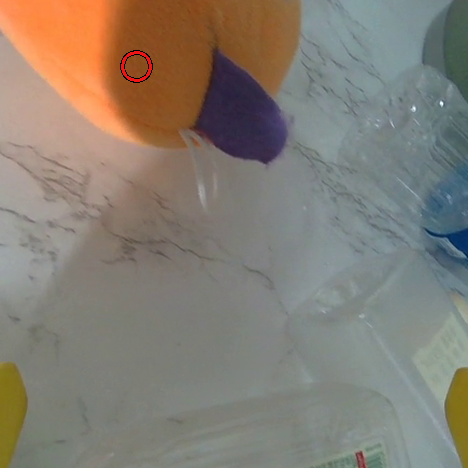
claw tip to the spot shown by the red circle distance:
90 millimetres.
